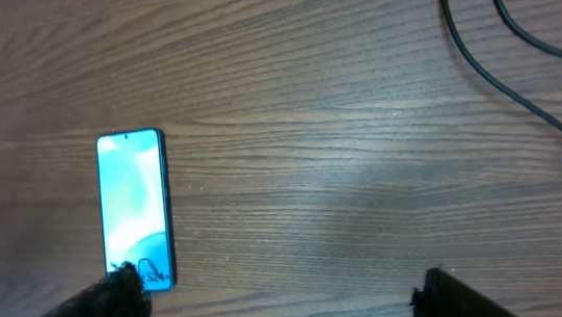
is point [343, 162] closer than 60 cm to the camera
yes
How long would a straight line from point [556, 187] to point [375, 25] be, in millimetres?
193
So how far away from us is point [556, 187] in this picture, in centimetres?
25.2
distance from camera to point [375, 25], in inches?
11.4
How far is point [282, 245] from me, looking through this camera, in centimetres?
30.3
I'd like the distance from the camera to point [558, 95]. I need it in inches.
10.0
